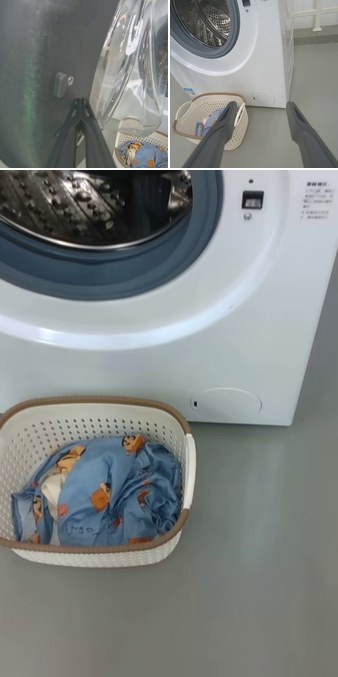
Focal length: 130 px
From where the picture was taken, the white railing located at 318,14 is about 98.4 cm away.
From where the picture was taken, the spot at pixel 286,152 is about 42.9 cm away.
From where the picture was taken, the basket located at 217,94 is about 58.7 cm away.
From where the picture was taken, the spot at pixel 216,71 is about 55.6 cm away.
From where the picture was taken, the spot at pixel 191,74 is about 59.4 cm away.
